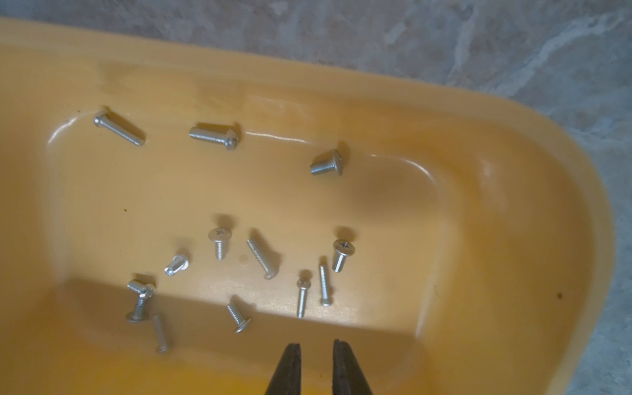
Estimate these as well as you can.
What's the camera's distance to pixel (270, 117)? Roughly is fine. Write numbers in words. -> thirteen centimetres
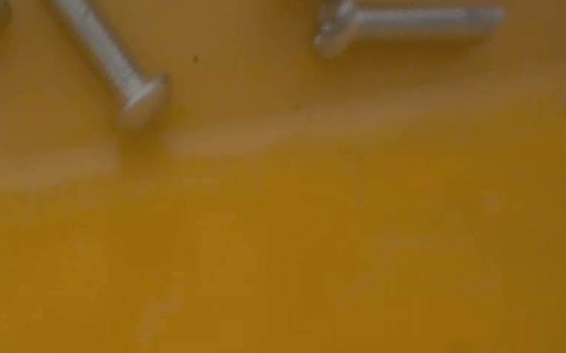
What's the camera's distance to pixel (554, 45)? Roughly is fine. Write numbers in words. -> eight centimetres
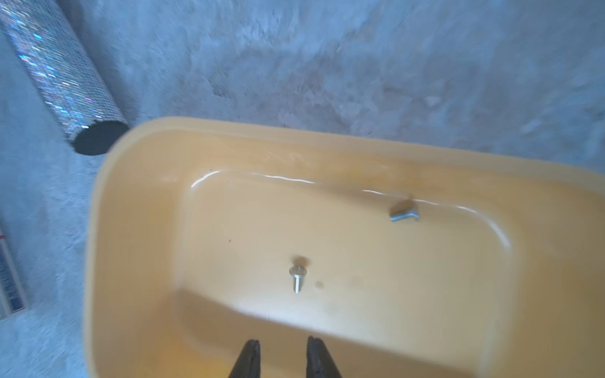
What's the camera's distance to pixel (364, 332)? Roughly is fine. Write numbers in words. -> sixteen centimetres
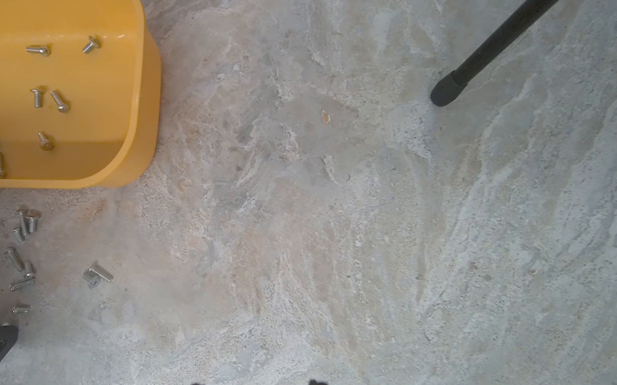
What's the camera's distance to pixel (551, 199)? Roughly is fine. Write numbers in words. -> thirty centimetres
